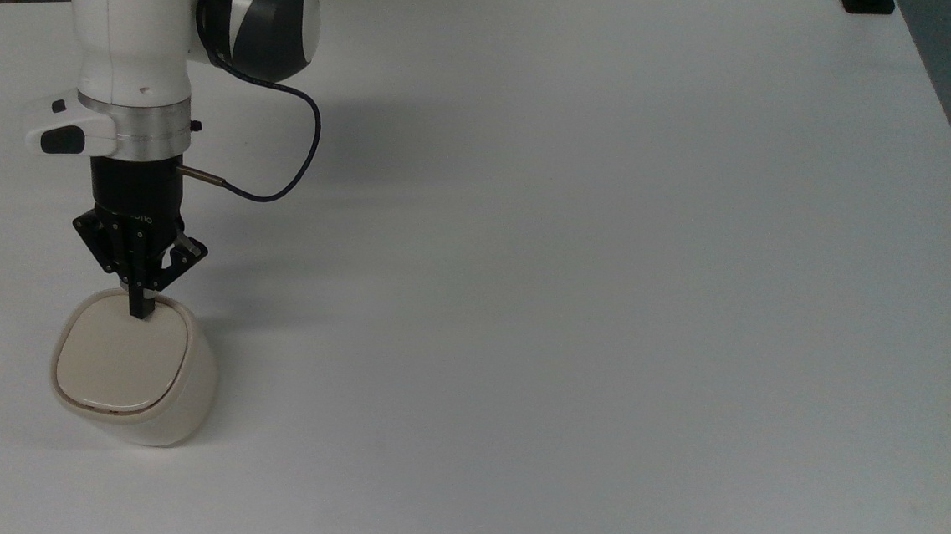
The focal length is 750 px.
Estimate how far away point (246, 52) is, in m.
0.630
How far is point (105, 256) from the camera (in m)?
0.695
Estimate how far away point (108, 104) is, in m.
0.573
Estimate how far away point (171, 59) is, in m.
0.577
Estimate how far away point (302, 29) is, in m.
0.628
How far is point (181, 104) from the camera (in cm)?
60.4
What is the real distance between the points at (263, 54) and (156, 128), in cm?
11.0
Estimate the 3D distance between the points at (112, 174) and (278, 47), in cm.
17.2
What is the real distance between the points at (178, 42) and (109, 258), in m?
0.231
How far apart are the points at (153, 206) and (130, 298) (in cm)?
12.2
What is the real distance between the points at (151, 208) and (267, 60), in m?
0.160
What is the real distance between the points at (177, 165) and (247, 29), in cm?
13.0
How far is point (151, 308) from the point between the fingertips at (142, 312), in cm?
1.6
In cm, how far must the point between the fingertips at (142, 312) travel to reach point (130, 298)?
2.4
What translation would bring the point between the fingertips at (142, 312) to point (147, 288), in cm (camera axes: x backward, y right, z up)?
2.7, 1.5, 2.4
